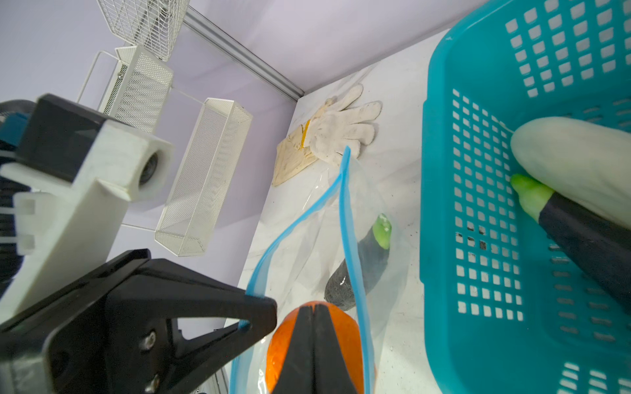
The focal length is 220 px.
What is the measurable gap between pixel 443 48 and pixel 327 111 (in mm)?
312

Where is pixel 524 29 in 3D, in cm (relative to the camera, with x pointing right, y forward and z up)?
(16.2, 16.9, 11.5)

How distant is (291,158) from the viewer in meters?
0.583

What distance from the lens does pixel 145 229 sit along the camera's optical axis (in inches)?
20.68

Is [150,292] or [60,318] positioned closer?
[60,318]

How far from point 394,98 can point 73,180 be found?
0.385 m

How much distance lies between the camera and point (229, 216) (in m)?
0.633

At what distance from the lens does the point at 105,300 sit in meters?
0.098

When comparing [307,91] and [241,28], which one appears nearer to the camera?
[241,28]

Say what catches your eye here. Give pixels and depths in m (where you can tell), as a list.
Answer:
- dark eggplant (366,268)
- white glove (341,130): 0.441 m

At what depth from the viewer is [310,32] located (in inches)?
18.43

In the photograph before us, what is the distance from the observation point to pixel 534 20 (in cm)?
16.3

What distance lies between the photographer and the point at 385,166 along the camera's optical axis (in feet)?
1.104

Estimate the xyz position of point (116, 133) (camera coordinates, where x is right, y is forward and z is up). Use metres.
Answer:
(-0.085, 0.097, 0.024)

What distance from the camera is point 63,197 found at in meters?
0.092

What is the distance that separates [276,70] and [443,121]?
587mm

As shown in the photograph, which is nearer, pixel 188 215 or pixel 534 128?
pixel 534 128

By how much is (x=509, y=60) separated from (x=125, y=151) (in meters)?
0.279
